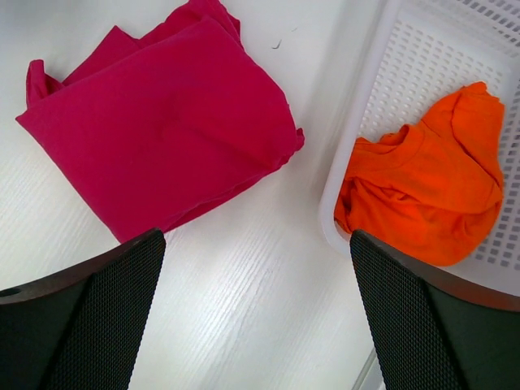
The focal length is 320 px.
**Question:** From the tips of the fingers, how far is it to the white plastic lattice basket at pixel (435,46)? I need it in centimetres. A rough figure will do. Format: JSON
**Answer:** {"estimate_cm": 40}

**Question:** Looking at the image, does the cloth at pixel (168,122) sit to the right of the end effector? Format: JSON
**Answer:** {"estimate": false}

